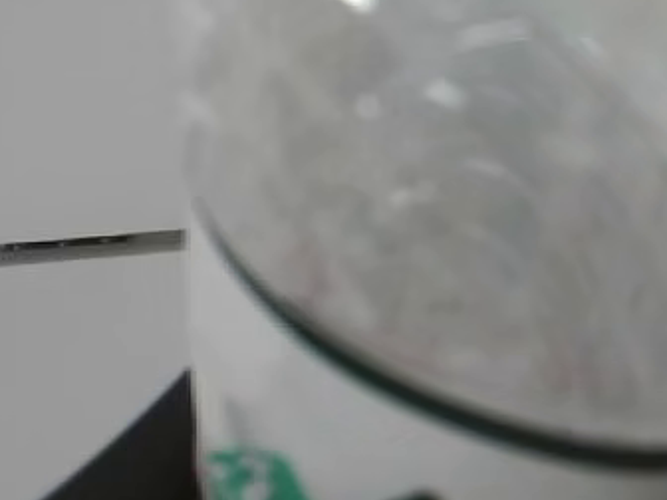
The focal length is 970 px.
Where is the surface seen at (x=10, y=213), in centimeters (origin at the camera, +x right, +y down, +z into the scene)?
(-10.6, -1.3, 34.2)

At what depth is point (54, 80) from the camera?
336mm

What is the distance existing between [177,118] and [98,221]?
0.145 feet

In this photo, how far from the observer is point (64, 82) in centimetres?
33.6

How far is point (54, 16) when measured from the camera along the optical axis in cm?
33.2

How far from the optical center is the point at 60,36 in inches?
13.12

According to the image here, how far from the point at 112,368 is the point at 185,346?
25 mm

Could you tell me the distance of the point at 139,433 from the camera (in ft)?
0.322

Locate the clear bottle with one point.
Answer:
(586, 86)

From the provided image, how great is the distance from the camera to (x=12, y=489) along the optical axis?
1.190ft

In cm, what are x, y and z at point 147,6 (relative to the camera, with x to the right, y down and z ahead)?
(-6.3, -8.3, 33.7)

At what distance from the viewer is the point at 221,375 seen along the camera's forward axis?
0.359 ft

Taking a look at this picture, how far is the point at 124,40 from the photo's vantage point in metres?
0.337
